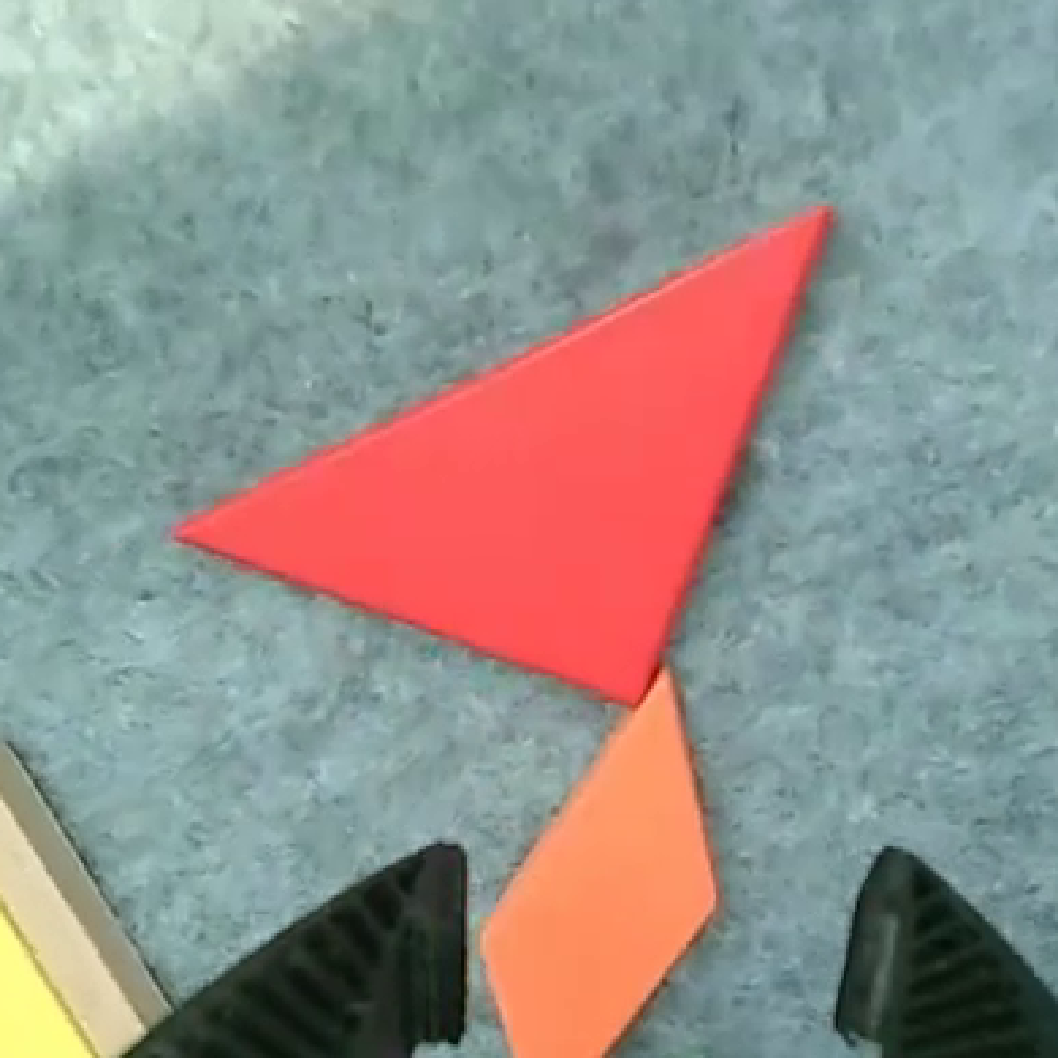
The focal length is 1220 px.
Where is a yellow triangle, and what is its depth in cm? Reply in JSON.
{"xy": [4, 1056], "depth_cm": 19.7}
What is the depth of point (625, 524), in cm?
16.7
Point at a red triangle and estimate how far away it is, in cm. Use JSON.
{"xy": [522, 516], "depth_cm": 16.8}
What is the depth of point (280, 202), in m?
0.16
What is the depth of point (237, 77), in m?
0.16
